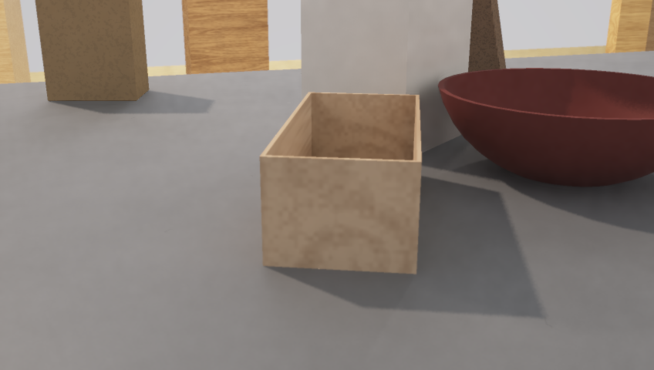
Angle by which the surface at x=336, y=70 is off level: 90°
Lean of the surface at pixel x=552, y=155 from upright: 38°
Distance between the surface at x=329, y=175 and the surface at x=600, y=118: 141 millimeters
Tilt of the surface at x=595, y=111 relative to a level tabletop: 52°
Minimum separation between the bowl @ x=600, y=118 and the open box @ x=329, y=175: 14 millimeters
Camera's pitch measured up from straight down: 72°
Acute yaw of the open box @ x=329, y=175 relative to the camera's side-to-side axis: 83°
